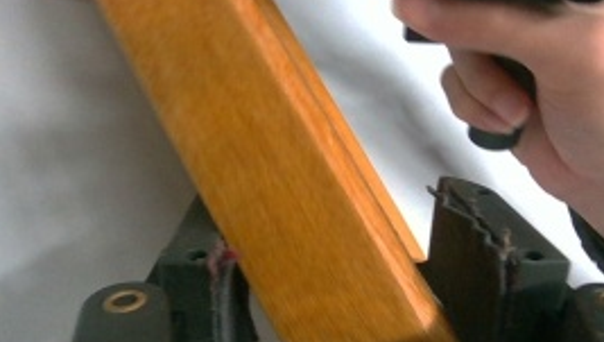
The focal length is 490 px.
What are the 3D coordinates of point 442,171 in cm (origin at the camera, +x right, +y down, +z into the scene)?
(7.2, 0.0, 25.5)

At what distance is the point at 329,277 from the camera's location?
0.280 feet

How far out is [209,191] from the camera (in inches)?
3.54

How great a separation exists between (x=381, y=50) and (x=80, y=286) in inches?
8.33

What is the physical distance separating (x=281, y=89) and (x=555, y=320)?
0.195ft

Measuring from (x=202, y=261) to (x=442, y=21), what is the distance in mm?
125

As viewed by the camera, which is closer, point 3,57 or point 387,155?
point 3,57

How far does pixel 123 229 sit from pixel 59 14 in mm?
77

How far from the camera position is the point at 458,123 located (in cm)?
29.2

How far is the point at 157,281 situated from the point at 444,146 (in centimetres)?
21.8

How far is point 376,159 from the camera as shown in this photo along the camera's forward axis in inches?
8.88

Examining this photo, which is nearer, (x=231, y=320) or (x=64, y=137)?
(x=231, y=320)

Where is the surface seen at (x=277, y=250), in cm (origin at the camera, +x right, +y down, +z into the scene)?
(-0.4, 1.4, 8.7)

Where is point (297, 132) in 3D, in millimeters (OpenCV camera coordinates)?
(-1, -7, 89)

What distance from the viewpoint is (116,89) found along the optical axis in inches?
6.32

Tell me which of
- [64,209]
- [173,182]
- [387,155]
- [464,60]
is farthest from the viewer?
[387,155]

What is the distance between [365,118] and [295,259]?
159 mm

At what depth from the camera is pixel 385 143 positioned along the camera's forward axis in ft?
0.777

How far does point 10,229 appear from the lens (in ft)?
0.393

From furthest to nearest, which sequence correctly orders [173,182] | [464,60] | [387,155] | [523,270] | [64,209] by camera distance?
[387,155], [464,60], [173,182], [64,209], [523,270]

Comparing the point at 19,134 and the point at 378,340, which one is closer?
the point at 378,340

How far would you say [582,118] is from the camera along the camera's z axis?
169 mm

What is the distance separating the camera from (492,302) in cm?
7.8
